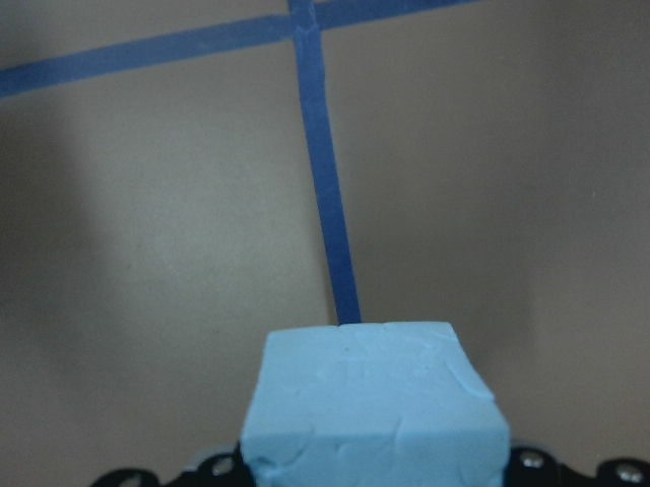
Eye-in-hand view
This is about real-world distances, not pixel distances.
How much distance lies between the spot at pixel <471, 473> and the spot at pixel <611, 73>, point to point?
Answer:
15.4 centimeters
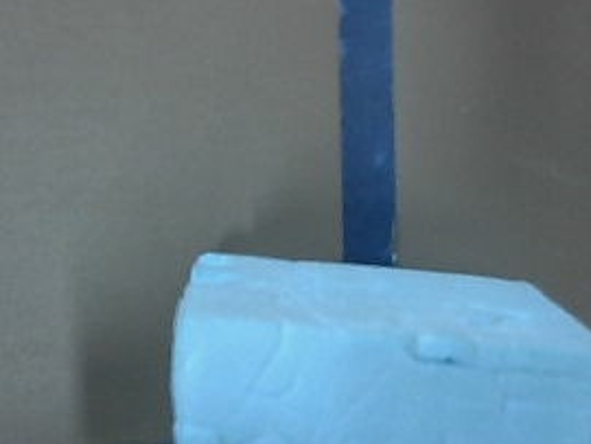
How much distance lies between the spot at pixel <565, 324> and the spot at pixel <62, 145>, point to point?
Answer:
9.1 centimeters
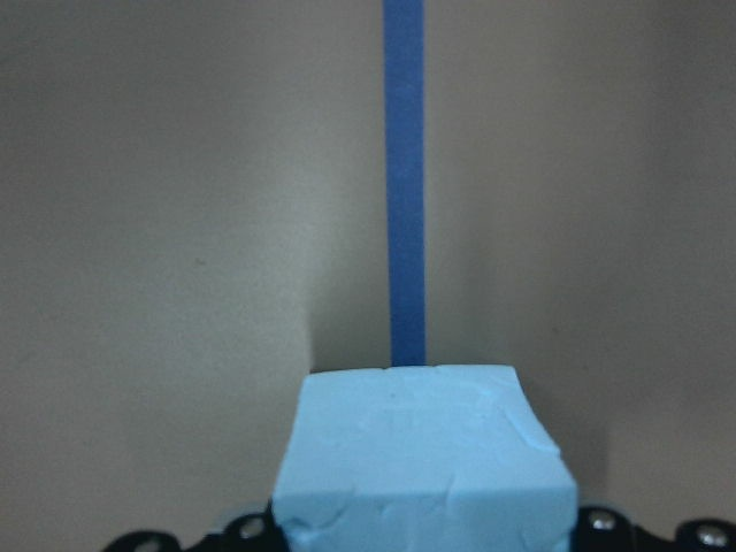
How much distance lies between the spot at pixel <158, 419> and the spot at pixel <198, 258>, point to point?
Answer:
5.6 centimeters
